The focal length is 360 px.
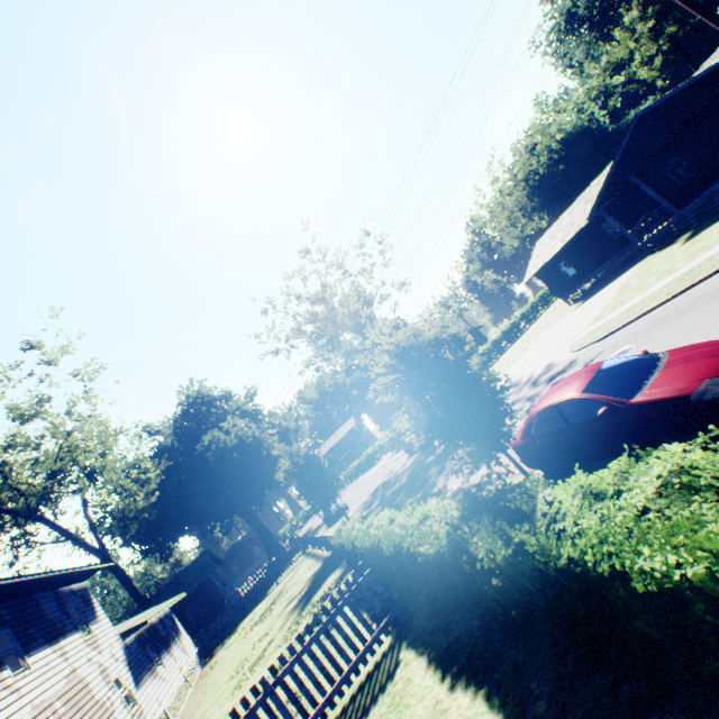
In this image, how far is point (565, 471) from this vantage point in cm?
808

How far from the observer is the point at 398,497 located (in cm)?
2136

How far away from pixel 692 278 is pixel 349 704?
1652cm

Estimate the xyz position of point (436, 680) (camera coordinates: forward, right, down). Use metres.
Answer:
(6.03, 1.29, 5.38)

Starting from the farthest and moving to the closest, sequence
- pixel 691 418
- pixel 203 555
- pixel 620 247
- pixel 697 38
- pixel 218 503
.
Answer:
pixel 697 38 > pixel 218 503 > pixel 203 555 > pixel 620 247 > pixel 691 418

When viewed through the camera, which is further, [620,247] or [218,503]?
[218,503]

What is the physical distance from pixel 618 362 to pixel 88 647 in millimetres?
21596

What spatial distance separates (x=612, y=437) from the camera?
6.70 metres

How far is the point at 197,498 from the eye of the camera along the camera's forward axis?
1591 inches

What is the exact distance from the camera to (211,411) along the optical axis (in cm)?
5403

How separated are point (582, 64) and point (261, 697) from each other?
85.2 meters

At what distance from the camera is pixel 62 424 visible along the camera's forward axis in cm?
2673

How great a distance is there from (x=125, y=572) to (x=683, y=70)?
87862 millimetres

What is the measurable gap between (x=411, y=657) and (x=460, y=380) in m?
5.65

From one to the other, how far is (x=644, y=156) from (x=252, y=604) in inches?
1698

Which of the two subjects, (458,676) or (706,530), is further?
(458,676)

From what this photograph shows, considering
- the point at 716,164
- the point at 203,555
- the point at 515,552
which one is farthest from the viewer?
the point at 203,555

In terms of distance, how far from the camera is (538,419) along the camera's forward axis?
8148 mm

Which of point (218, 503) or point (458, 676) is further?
point (218, 503)

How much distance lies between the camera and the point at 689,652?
2975 mm

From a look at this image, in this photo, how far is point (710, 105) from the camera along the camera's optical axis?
69.4ft

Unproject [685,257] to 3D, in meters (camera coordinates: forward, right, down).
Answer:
(16.19, 14.70, -4.58)

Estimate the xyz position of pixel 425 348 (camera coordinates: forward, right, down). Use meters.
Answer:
(8.20, 1.50, -0.24)
